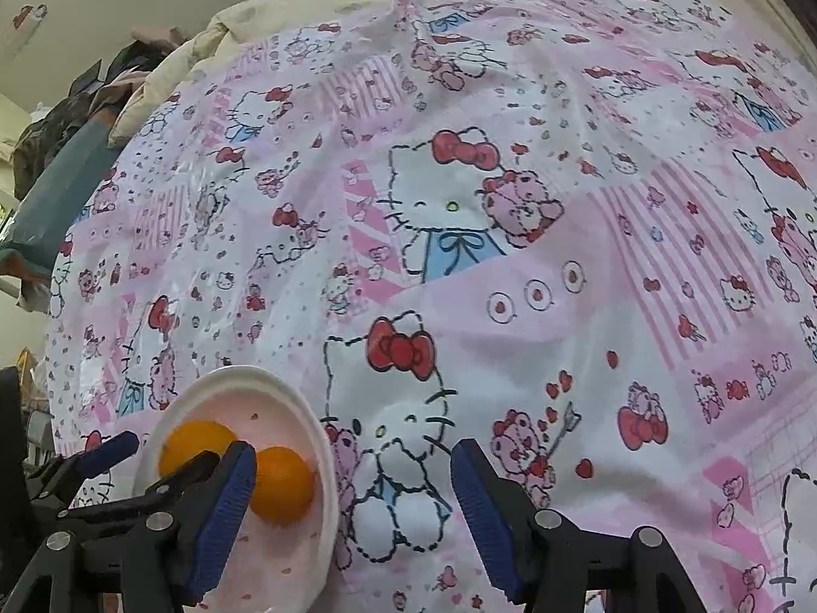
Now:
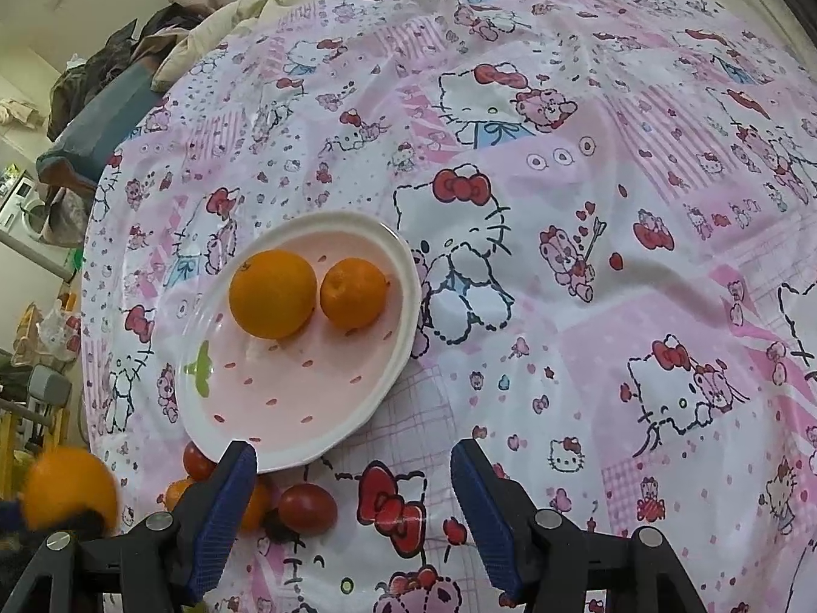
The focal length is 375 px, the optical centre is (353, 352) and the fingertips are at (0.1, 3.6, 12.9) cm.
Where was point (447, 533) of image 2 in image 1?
out of view
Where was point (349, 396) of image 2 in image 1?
[280, 586]
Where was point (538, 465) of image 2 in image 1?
out of view
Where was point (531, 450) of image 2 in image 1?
out of view
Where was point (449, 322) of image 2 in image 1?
[373, 540]
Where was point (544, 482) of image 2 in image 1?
out of view
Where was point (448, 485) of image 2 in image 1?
out of view
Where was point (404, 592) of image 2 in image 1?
out of view
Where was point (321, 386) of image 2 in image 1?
[257, 567]
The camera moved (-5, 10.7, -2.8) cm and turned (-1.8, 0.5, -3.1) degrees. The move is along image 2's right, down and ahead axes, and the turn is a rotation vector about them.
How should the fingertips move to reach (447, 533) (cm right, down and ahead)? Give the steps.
Same point in image 1: out of view, so can't triangulate
Depth by eye ≈ 15.7 cm
Right of the camera ≈ 4.4 cm
Down from the camera ≈ 8.5 cm
From the fingertips = (right, down, depth) - fingertips = (4.4, 8.5, 15.7) - (0.1, 3.6, 12.9) = (4.3, 4.9, 2.8) cm
Between the fingers? no
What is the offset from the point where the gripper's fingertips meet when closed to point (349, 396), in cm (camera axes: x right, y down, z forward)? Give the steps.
Same point in image 1: (280, 586)
Lens distortion: too large to triangulate
Depth by eye ≈ 22.5 cm
Right of the camera = (x - centre x) * depth / focal length = (349 - 353) * 22.5 / 375 = -0.2 cm
Down from the camera = (y - centre y) * depth / focal length = (396 - 352) * 22.5 / 375 = 2.6 cm
From the fingertips = (right, down, depth) - fingertips = (-0.2, 2.6, 22.5) - (0.1, 3.6, 12.9) = (-0.3, -1.0, 9.6) cm
Between the fingers? no
